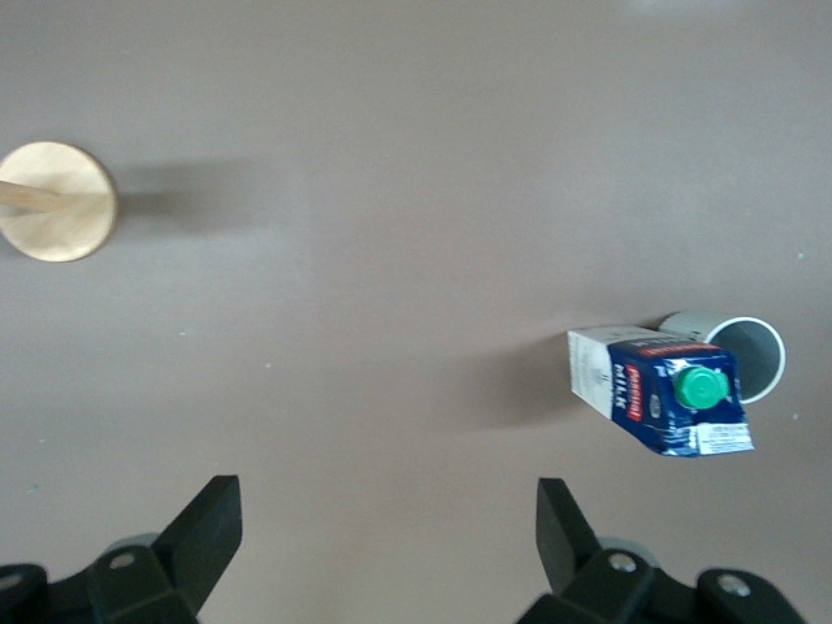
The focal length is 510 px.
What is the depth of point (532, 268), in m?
0.554
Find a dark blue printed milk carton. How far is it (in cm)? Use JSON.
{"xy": [668, 389], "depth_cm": 37.1}
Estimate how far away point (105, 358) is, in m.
0.556
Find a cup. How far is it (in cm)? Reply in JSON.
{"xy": [755, 343], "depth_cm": 50.0}
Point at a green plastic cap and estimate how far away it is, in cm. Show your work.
Pixel: (700, 386)
Edges: (675, 387), (729, 387)
Size in the image = 729 - 675 = 54 px
Physical size ≈ 4.0 cm
Distance = focal length × physical size / size in the image = 510 × 4.0 / 54 = 37.8 cm
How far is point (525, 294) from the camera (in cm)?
55.7
